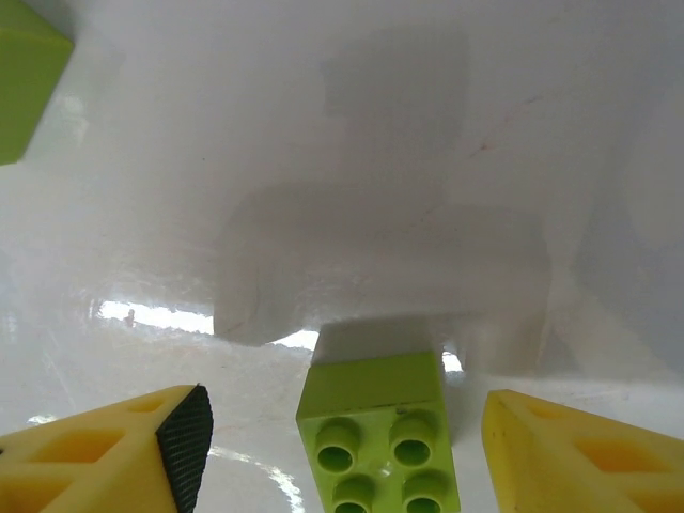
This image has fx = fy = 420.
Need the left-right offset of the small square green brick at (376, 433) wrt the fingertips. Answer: Right: 0.6 cm
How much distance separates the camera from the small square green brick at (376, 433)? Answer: 8.8 cm
